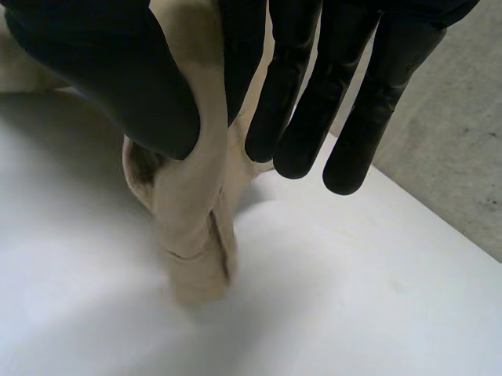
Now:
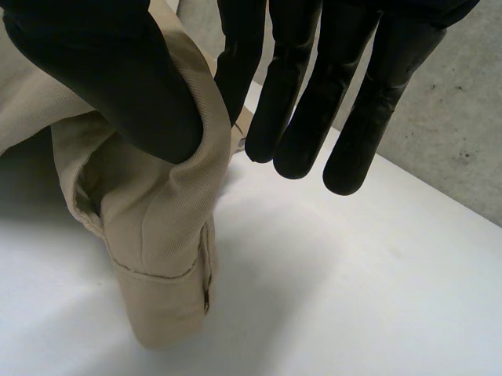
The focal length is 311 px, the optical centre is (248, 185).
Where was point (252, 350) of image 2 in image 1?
[249, 354]
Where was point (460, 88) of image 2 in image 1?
[493, 134]
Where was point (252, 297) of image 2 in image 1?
[257, 306]
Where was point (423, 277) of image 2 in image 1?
[426, 316]
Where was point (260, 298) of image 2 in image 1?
[263, 309]
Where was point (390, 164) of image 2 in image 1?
[411, 197]
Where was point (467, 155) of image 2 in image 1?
[494, 202]
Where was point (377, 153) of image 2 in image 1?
[402, 188]
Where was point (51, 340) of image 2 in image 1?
[81, 313]
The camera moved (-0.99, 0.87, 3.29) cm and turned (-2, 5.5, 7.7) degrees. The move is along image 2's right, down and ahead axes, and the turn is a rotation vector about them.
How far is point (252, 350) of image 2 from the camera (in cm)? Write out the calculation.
Same point in image 1: (249, 354)
Lens distortion: small
With the camera's turn undone = (249, 354) rotated by (2, -5.5, -7.7) degrees = (241, 341)
Shift in x = 241 - 252 = -11 px
Pixels from centre = 241 - 248 = -7 px
Depth = (focal length · move right - pixels from centre · move ahead) / shift = (311 · (-0.99) - (-7) · 3.29) / (-11) = (-307.89 - (-23.03)) / (-11) = -284.86 / (-11) = 25.9 cm
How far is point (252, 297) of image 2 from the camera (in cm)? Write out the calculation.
Same point in image 1: (257, 306)
Lens distortion: small
With the camera's turn undone = (257, 306) rotated by (2, -5.5, -7.7) degrees = (242, 293)
Shift in x = 242 - 252 = -10 px
Pixels from centre = 242 - 248 = -6 px
Depth = (focal length · move right - pixels from centre · move ahead) / shift = (311 · (-0.99) - (-6) · 3.29) / (-10) = (-307.89 - (-19.74)) / (-10) = -288.15 / (-10) = 28.8 cm
